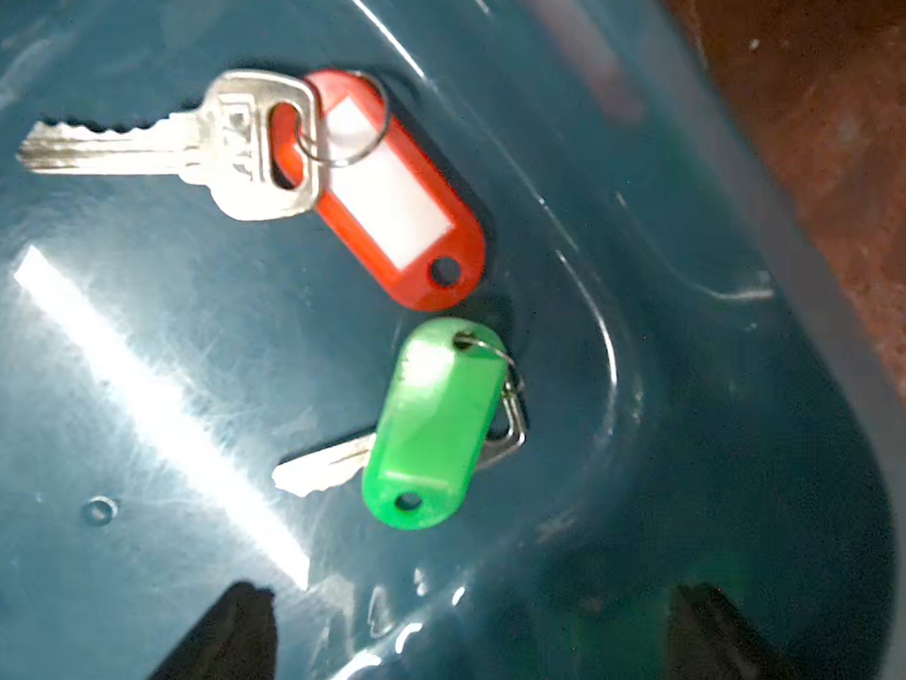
**Question:** Is the red-tagged key at column 398, row 185 to the gripper's left or to its right?
**Answer:** left

**Question:** how far forward must the claw go to be level with the red-tagged key at column 398, row 185
Answer in mm.
**Answer:** 48

**Question:** Tell me the sideways offset of the green-tagged key at column 437, row 421 relative to the end effector. Answer in mm.
**Answer:** 7 left

**Question:** Self-check: in my camera frame, up or down to aim at the red-tagged key at column 398, row 185?
**Answer:** up

